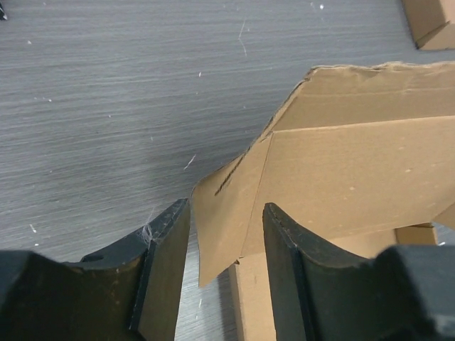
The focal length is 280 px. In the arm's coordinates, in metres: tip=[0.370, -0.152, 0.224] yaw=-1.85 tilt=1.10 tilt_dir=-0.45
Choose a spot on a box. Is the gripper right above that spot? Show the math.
Box: pixel (352, 156)
Where the gripper would land: (171, 216)
Gap right in the image: about 0.097 m
Gap up in the image: about 0.037 m
Image right, in the arm's axes = (cos(yaw), sin(yaw)) = (cos(-1.85), sin(-1.85)) = (-0.276, -0.961)
Image up, in the arm's axes = (-sin(yaw), cos(yaw)) = (0.961, -0.276)
Move = gap right * image right + gap up * image up = 0.097 * (-0.276, -0.961) + 0.037 * (0.961, -0.276) = (0.009, -0.103) m
New position = tip + move = (0.370, -0.152) + (0.009, -0.103) = (0.379, -0.255) m
Length of the move = sqrt(0.009^2 + (-0.103)^2) = 0.103 m
Lined up (within 0.02 m)? 0.103 >= 0.02, so no
